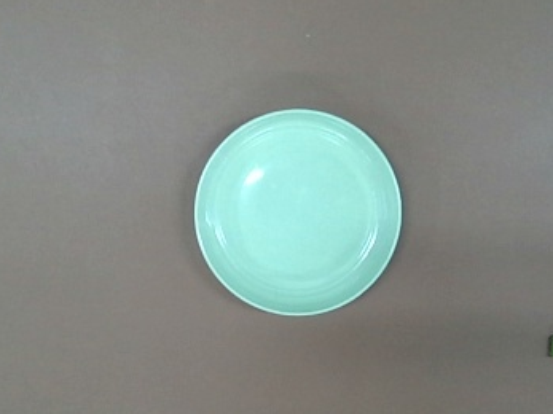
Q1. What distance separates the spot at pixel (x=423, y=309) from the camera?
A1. 631 millimetres

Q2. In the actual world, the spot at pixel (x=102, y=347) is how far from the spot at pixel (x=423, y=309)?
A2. 333 millimetres

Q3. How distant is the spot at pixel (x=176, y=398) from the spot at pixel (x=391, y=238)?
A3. 277 millimetres

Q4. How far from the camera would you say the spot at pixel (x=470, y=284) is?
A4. 630 millimetres

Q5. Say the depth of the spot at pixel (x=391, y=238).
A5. 603 millimetres

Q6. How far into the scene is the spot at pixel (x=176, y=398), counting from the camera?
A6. 633 millimetres

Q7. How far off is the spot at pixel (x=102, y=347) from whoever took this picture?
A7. 629 millimetres

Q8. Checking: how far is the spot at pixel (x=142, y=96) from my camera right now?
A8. 618 millimetres

